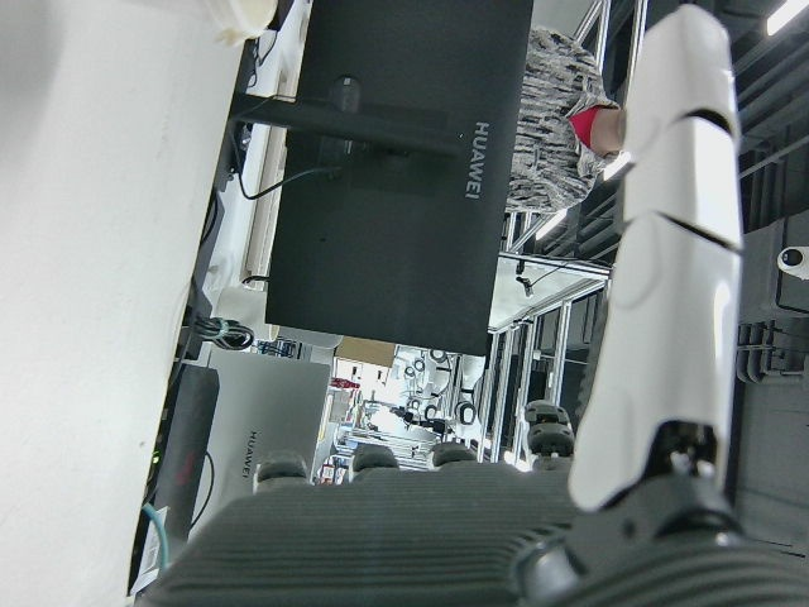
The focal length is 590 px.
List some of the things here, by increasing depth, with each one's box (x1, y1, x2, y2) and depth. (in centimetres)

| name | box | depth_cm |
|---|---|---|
| coiled black cable | [193, 317, 255, 350] | 72.7 |
| black computer monitor | [233, 0, 532, 355] | 81.4 |

